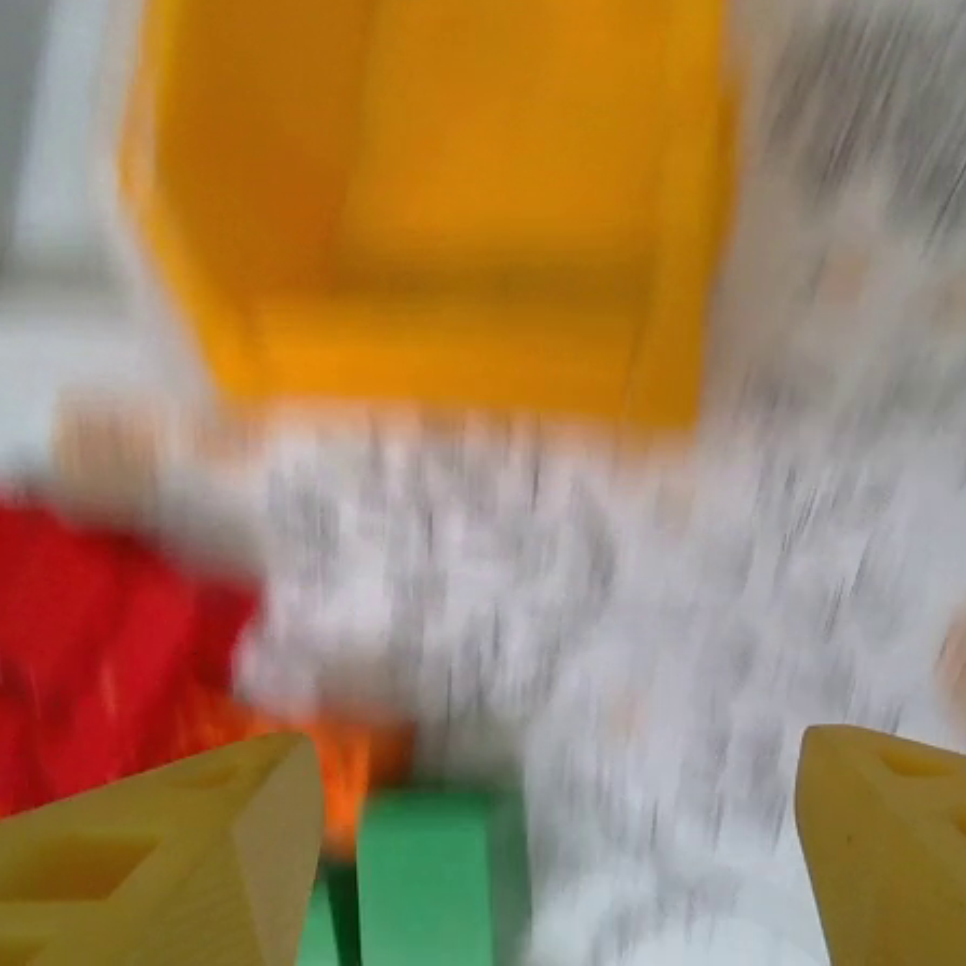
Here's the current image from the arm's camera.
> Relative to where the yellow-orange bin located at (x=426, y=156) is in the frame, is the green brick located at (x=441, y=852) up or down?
Down
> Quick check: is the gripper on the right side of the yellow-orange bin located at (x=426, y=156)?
Yes
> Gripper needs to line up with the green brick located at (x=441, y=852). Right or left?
Left
